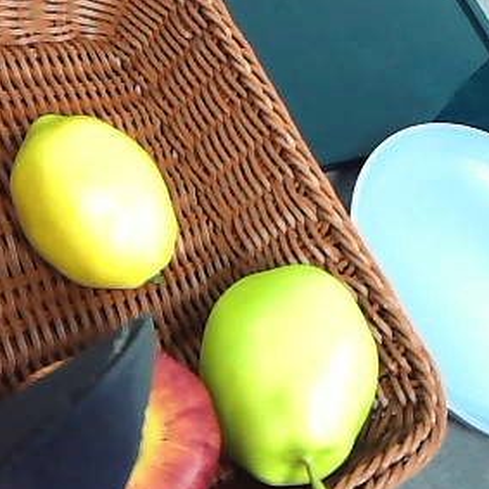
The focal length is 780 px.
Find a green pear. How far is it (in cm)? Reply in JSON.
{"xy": [287, 367], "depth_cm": 28.2}
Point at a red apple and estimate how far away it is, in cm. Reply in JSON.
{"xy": [170, 463], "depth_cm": 25.9}
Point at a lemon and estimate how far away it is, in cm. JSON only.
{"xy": [94, 201], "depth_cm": 30.0}
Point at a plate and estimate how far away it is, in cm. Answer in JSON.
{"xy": [486, 266], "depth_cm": 47.9}
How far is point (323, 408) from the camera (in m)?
0.281
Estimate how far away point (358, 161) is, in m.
0.464
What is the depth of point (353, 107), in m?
0.487
